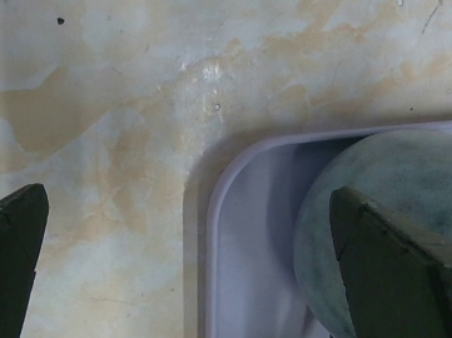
Input: distance from fingertips to the grey-green cup @ <430, 212> (cm)? Leave out the unit.
Output: 7.7
